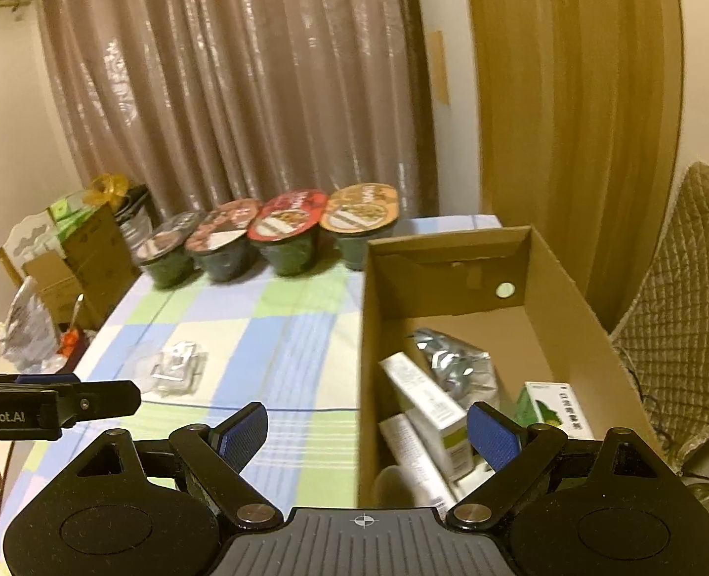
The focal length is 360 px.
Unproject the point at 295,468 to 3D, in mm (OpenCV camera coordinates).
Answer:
(-64, 190, 356)

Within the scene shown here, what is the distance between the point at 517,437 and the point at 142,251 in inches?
30.00

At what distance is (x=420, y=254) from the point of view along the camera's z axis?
0.45 meters

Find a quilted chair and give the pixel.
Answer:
[701,293]

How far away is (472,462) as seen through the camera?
0.938 ft

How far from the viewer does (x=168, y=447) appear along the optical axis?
7.9 centimetres

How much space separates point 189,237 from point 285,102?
3.273ft

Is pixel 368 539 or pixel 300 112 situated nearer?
pixel 368 539

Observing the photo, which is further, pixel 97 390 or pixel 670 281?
pixel 670 281

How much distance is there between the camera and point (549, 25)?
485 millimetres

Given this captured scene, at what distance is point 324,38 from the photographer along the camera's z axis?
1.23m

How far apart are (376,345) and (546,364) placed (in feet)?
0.70

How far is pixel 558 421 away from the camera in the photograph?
0.29 meters

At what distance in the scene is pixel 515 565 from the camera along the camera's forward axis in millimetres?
40

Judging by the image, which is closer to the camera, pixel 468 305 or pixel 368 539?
pixel 368 539

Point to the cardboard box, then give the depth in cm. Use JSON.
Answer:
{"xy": [563, 293], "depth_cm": 35.1}

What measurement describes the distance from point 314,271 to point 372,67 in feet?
3.48

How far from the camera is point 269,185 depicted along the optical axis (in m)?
1.63

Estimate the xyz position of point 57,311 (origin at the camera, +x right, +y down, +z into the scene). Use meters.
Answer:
(-1.136, 0.063, 1.072)
